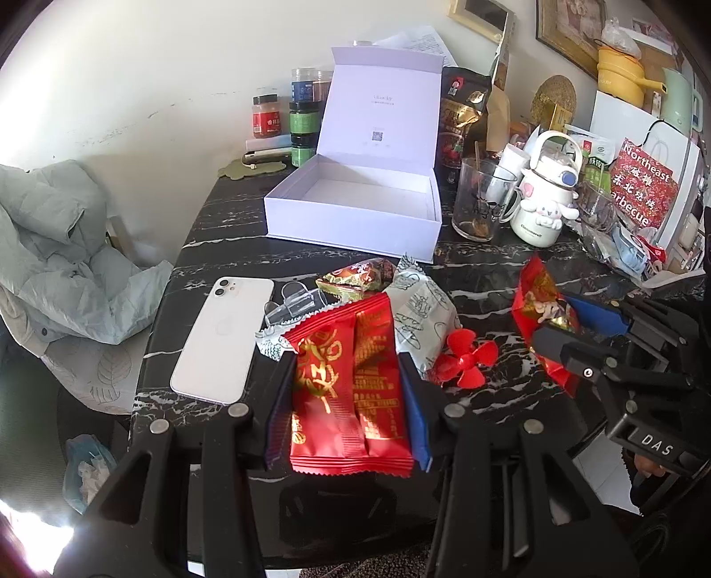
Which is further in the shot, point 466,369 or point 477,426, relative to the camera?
point 466,369

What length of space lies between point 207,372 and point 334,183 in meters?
0.414

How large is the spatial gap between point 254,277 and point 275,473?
0.212m

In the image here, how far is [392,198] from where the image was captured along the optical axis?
0.461 meters

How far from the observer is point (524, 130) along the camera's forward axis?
0.563 m

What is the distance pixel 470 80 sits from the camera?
398 millimetres

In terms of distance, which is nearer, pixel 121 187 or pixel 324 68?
pixel 324 68

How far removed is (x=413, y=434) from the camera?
0.080m

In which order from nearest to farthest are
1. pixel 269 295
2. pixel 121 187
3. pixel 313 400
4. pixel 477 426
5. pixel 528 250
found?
pixel 477 426, pixel 313 400, pixel 269 295, pixel 528 250, pixel 121 187

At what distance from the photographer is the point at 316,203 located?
314 millimetres

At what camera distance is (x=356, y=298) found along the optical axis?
0.775 ft

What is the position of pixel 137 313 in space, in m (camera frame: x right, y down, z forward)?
(-0.511, 0.070, 0.524)

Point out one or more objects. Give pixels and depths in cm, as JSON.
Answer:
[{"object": "small red plastic propeller", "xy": [467, 356], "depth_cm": 19.9}, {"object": "pale green-printed snack pouch", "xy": [422, 307], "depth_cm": 20.7}, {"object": "black white-veined marble table", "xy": [213, 249], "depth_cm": 34.1}, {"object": "gold-and-red foil packet", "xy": [360, 278], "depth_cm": 23.1}, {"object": "red gold-lettered snack packet", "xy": [347, 383], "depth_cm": 9.4}, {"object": "open lavender cardboard box", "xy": [351, 222], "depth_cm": 32.0}]

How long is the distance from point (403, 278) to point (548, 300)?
0.126 meters

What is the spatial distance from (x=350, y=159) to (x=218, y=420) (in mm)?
497

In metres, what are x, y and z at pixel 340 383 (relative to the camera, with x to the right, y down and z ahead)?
(-0.002, 0.036, 0.094)

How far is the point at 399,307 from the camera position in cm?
19.8

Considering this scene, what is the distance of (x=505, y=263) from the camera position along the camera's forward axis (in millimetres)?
343
